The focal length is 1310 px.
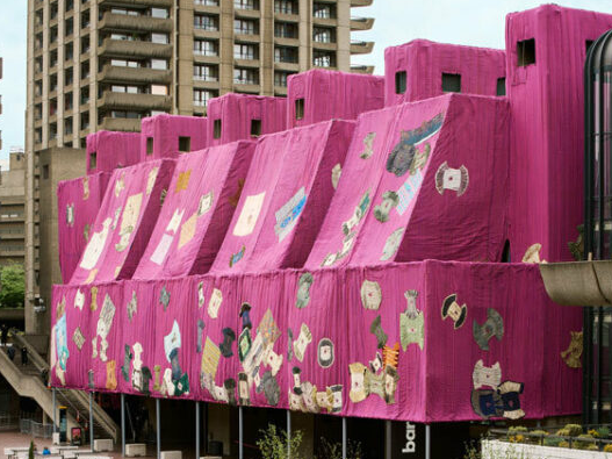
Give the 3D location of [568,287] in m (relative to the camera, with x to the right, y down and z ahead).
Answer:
(8.58, 1.90, 42.88)

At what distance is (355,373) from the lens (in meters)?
53.2

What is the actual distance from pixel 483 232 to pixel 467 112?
501 centimetres

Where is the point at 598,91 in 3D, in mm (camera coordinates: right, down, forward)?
(11262, -5317, 50617)

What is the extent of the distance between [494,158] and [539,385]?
952cm

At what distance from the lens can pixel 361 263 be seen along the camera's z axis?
5413 cm

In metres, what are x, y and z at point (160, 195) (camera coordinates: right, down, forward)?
(-8.36, -1.94, 75.70)

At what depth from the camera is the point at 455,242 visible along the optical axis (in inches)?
2107

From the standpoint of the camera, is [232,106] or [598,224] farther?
[232,106]

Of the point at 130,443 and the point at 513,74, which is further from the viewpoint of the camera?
the point at 130,443

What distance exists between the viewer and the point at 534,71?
54020 mm

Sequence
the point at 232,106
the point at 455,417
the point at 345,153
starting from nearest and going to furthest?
the point at 455,417 → the point at 345,153 → the point at 232,106

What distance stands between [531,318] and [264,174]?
59.7 feet

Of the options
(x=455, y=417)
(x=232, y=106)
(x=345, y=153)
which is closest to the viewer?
(x=455, y=417)

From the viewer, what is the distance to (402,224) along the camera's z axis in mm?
53059

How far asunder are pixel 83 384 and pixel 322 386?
26.7 metres

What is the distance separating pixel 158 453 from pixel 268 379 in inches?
419

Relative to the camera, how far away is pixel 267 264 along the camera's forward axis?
200 ft

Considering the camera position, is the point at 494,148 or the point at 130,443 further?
the point at 130,443

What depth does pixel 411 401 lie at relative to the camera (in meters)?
50.3

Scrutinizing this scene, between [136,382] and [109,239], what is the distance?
38.0 ft

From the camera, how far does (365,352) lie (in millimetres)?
52976

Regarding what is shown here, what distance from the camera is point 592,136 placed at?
1998 inches
